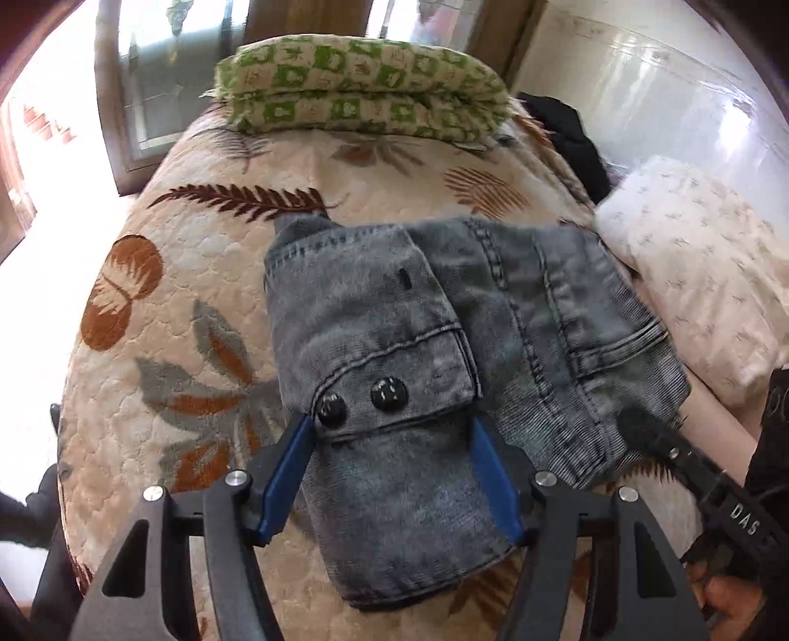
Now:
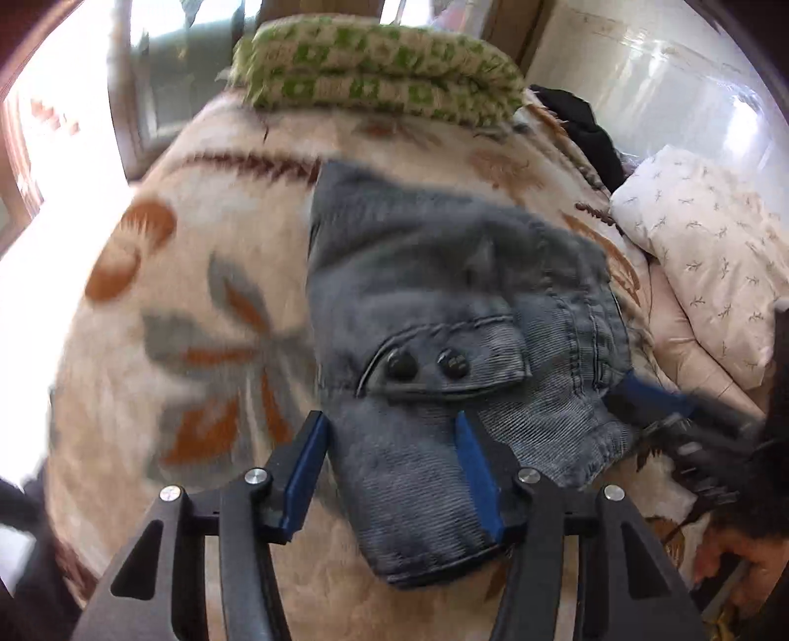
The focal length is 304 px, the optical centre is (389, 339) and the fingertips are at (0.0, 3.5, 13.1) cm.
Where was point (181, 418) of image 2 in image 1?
[178, 460]
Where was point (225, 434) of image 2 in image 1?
[217, 474]
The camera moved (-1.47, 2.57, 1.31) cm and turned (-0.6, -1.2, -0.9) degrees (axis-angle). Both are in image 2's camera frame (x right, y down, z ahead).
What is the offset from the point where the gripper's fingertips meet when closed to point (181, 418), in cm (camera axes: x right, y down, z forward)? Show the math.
Match in image 1: (178, 460)
Lens distortion: too large to triangulate
Depth: about 12.8 cm
Right of the camera: about -10.9 cm
Down from the camera: about 4.2 cm
From the fingertips = (right, down, depth) - fingertips = (-10.9, 4.2, 12.8) - (0.0, 3.5, 13.1) = (-10.9, 0.7, -0.3) cm
If I closed now, would that point be between the fingertips? no
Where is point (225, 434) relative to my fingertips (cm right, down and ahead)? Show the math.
Match in image 1: (217, 474)
Lens distortion: too large to triangulate
Depth: about 13.1 cm
Right of the camera: about -8.2 cm
Down from the camera: about 4.8 cm
From the fingertips = (right, down, depth) - fingertips = (-8.2, 4.8, 13.1) - (0.0, 3.5, 13.1) = (-8.2, 1.3, 0.0) cm
If I closed now, would that point be between the fingertips? no
